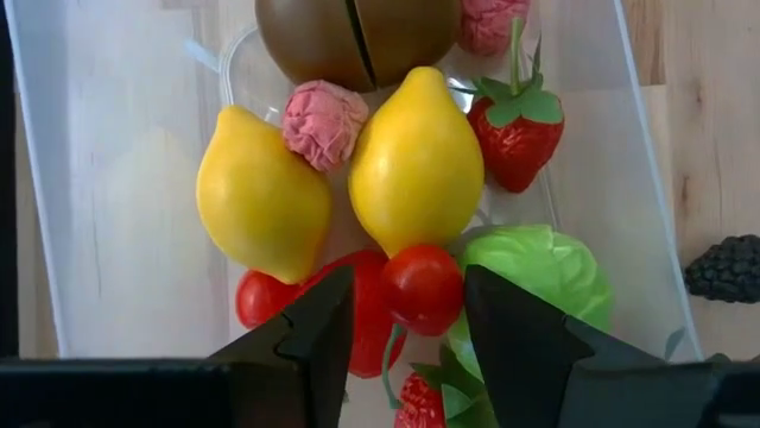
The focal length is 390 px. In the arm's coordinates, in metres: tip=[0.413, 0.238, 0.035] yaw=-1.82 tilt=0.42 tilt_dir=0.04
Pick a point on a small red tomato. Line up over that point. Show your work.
Small red tomato: at (422, 285)
Spot straight below the gripper: (418, 285)
Gap right in the picture ≈ 0.002 m
Gap up in the picture ≈ 0.000 m
Picture right, in the arm's axes = (cos(yaw), sin(yaw)) = (cos(-1.82), sin(-1.82)) = (-0.247, -0.969)
Picture up, in the arm's axes = (-sin(yaw), cos(yaw)) = (0.969, -0.247)
Move = gap right × picture right + gap up × picture up = 0.002 × (-0.247, -0.969) + 0.000 × (0.969, -0.247) = (0.000, -0.002) m
Goal = tip + move = (0.413, 0.238) + (0.000, -0.002) = (0.413, 0.236) m
Length of the move = √(0.000² + (-0.002)²) = 0.002 m
Lined up before moving (within 0.02 m)? 0.002 < 0.02, so yes
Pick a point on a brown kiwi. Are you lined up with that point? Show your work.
Brown kiwi: at (358, 37)
Spot straight below the gripper: (418, 285)
Gap right in the picture ≈ -0.016 m
Gap up in the picture ≈ 0.071 m
Picture right, in the arm's axes = (cos(yaw), sin(yaw)) = (cos(-1.82), sin(-1.82)) = (-0.247, -0.969)
Picture up, in the arm's axes = (-sin(yaw), cos(yaw)) = (0.969, -0.247)
Move = gap right × picture right + gap up × picture up = -0.016 × (-0.247, -0.969) + 0.071 × (0.969, -0.247) = (0.073, -0.002) m
Goal = tip + move = (0.413, 0.238) + (0.073, -0.002) = (0.486, 0.236) m
Length of the move = √(0.073² + (-0.002)²) = 0.073 m
Lined up (within 0.02 m)? 0.073 ≥ 0.02, so no
